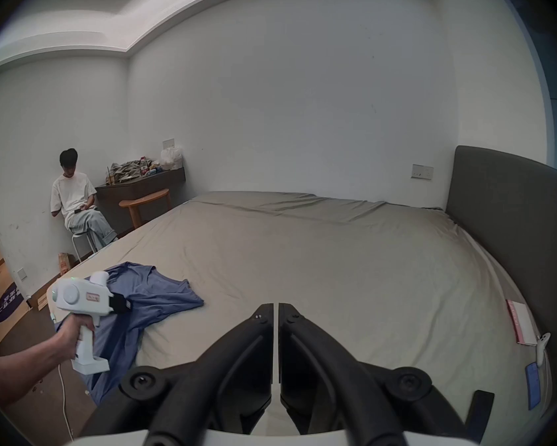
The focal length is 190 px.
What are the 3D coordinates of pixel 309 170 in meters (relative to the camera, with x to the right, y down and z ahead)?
(0.225, -0.378, 1.315)

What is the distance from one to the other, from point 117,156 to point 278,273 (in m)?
2.405

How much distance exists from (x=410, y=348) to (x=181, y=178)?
193.8 centimetres

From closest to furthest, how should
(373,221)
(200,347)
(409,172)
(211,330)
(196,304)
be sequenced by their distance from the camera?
(200,347), (211,330), (196,304), (373,221), (409,172)

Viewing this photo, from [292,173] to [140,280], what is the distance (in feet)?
3.844

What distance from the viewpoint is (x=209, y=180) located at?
160.5 cm

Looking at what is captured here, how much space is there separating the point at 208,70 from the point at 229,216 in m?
1.307

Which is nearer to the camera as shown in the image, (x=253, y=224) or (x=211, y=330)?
(x=211, y=330)

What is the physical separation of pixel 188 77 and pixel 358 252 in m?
1.912

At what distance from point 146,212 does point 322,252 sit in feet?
4.364

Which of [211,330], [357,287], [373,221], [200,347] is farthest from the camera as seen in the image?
[373,221]

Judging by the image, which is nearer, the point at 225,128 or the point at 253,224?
the point at 253,224

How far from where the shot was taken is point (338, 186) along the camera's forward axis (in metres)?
1.296

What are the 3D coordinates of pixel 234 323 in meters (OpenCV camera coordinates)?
(-0.107, 0.248, 0.415)

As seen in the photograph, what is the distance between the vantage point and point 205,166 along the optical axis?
156.5cm

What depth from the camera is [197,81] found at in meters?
1.245

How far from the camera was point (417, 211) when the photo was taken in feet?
3.445

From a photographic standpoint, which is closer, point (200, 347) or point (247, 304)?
point (200, 347)

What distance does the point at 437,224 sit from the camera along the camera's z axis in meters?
0.874

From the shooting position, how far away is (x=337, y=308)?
44.6 cm

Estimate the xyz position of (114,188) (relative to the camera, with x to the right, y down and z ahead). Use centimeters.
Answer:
(-143.6, -31.4, 121.5)

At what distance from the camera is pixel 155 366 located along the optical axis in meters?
0.275

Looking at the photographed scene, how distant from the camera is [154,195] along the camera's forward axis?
1.221m
